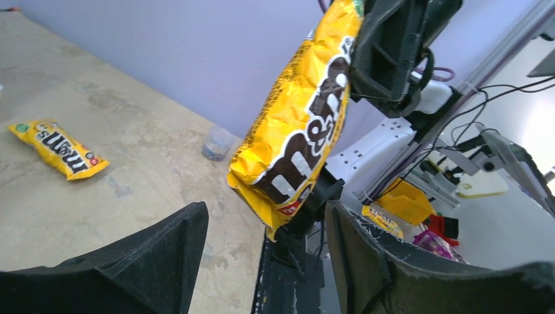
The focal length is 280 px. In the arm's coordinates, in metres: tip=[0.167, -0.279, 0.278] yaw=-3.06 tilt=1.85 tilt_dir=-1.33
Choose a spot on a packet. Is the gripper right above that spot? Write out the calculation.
Packet: at (62, 152)
Going straight down, the gripper lands at: (267, 207)
Gap right in the image ~ -0.224 m
Gap up in the image ~ 0.236 m
Image right, in the arm's axes = (cos(yaw), sin(yaw)) = (cos(-3.06), sin(-3.06)) = (-0.997, -0.082)
Image up, in the arm's axes = (-sin(yaw), cos(yaw)) = (0.082, -0.997)
Move = gap right * image right + gap up * image up = -0.224 * (-0.997, -0.082) + 0.236 * (0.082, -0.997) = (0.243, -0.217) m
New position = tip + move = (0.167, -0.279) + (0.243, -0.217) = (0.410, -0.496) m
Length of the move = sqrt(0.243**2 + (-0.217)**2) = 0.326 m
Lined up (within 0.02 m)? 0.326 >= 0.02, so no
